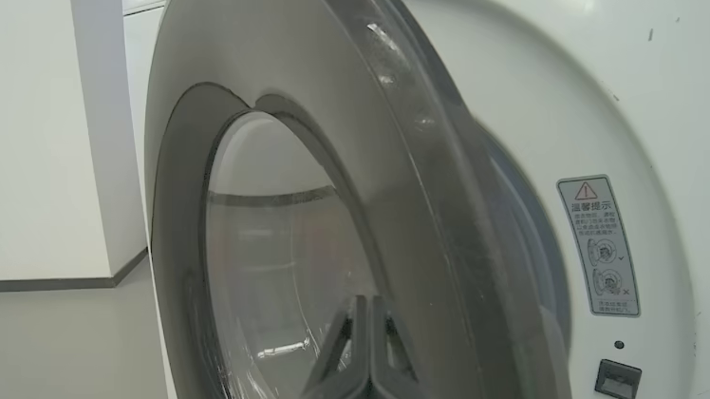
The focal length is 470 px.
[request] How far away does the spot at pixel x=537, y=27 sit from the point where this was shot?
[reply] 230 mm
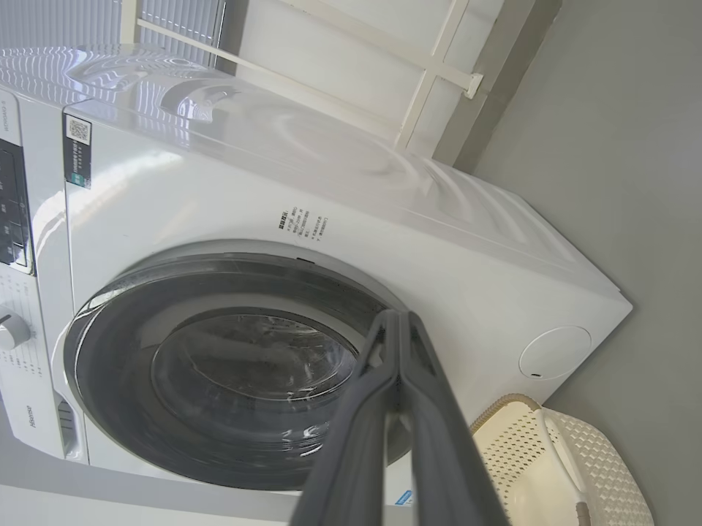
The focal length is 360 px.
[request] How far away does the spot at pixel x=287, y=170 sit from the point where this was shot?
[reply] 375 mm
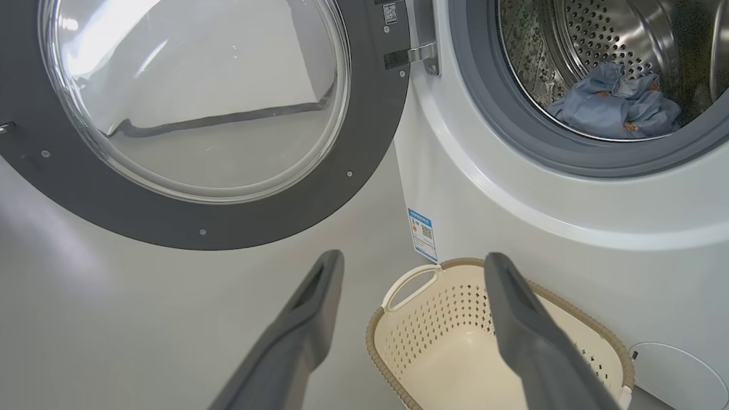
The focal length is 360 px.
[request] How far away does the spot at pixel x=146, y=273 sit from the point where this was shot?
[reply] 853 mm
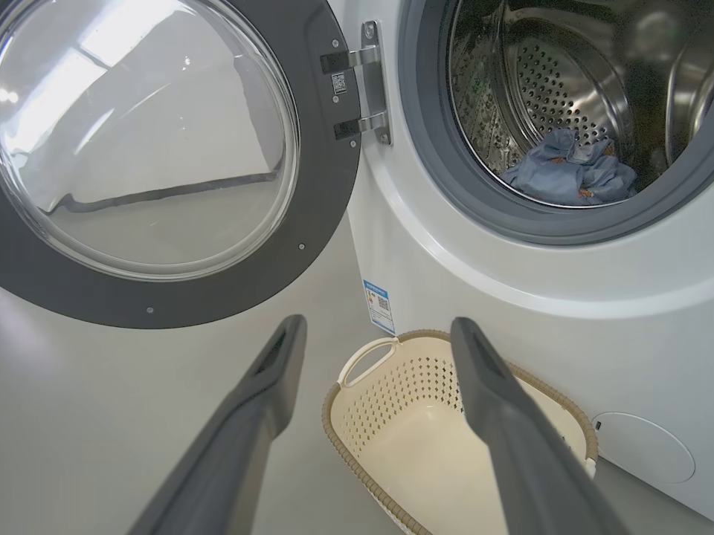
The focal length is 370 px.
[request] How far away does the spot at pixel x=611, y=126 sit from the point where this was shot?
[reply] 544 mm
